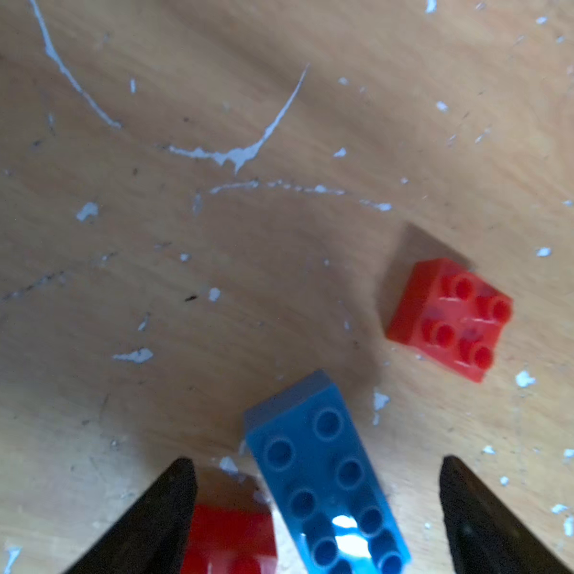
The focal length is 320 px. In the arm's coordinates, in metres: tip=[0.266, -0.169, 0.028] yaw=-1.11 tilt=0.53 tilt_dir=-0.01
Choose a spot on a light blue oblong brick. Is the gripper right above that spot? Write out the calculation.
Light blue oblong brick: at (324, 478)
Where the gripper would land: (308, 470)
Error right in the picture ≈ 0.004 m
Error up in the picture ≈ -0.003 m
Picture right, in the arm's axes = (cos(yaw), sin(yaw)) = (cos(-1.11), sin(-1.11)) = (0.445, -0.896)
Picture up, in the arm's axes = (-sin(yaw), cos(yaw)) = (0.896, 0.445)
Move = error right * picture right + error up * picture up = 0.004 * (0.445, -0.896) + (-0.003) * (0.896, 0.445) = (-0.001, -0.005) m
New position = tip + move = (0.266, -0.169) + (-0.001, -0.005) = (0.265, -0.174) m
Length of the move = sqrt((-0.001)^2 + (-0.005)^2) = 0.005 m
Lined up (within 0.02 m)? 0.005 < 0.02, so yes
